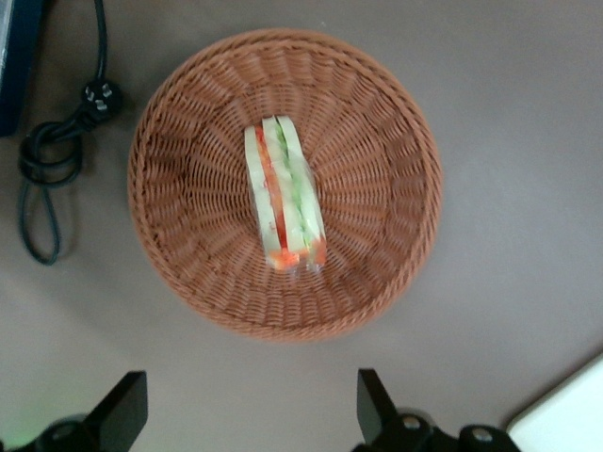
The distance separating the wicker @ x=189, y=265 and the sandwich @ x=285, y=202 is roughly 15.2 centimetres.
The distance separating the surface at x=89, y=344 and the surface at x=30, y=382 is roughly 10.7 centimetres.
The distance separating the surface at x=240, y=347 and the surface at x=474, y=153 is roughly 34.0 centimetres.
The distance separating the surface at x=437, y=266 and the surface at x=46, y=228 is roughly 44.5 centimetres.
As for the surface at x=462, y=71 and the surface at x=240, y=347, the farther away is the surface at x=240, y=347.
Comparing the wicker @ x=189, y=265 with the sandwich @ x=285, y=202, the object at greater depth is the wicker.
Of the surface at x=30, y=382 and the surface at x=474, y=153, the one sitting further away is the surface at x=30, y=382.
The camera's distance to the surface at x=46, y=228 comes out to 41.7 centimetres.
